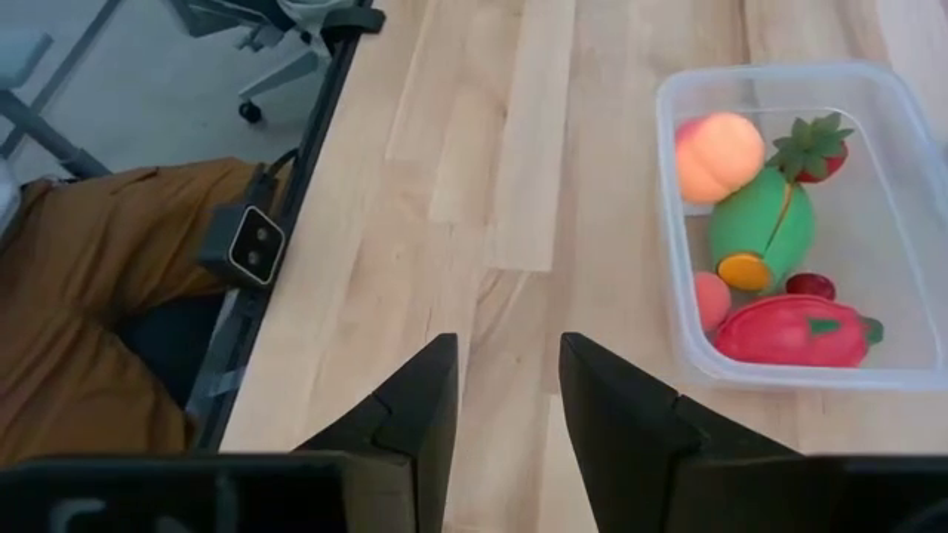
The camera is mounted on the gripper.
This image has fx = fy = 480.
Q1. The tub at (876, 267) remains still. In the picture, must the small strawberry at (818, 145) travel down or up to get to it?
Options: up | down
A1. down

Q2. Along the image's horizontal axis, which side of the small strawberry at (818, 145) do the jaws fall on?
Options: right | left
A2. left

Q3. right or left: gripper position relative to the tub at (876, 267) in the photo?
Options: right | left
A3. left

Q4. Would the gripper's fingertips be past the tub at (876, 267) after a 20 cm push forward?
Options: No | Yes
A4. Yes

